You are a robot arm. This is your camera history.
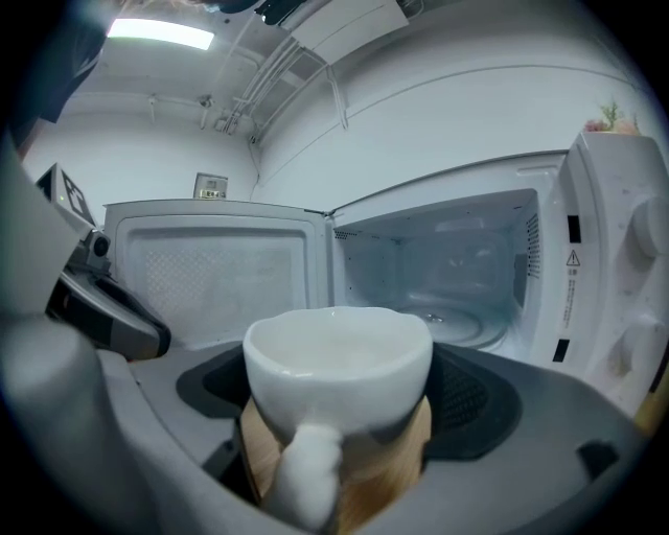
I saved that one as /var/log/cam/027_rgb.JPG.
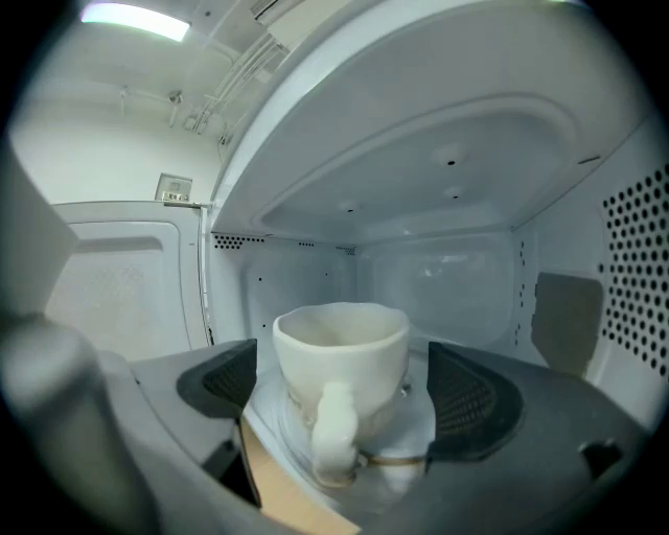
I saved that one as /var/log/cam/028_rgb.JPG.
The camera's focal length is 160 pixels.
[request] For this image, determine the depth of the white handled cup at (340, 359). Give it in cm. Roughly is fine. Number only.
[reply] 7
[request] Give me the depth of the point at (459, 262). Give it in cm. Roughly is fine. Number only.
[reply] 21
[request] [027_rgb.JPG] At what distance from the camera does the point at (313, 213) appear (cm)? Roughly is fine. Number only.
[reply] 27
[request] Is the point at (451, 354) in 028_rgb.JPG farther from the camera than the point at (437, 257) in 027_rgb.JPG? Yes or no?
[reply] No.
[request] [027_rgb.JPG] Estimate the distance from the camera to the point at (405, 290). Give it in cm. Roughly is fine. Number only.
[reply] 45
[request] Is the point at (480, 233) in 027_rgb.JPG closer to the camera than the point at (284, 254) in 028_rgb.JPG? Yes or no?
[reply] No.
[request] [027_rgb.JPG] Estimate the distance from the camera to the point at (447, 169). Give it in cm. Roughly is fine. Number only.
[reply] 13
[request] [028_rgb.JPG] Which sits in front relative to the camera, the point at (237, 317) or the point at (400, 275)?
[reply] point at (237, 317)
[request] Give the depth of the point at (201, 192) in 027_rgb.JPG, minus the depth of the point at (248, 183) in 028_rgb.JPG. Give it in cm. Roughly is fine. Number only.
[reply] 161
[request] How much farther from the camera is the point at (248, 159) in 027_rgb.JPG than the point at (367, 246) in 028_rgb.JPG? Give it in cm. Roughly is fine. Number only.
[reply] 180
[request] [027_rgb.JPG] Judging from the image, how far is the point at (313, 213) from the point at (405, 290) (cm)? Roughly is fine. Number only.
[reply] 35
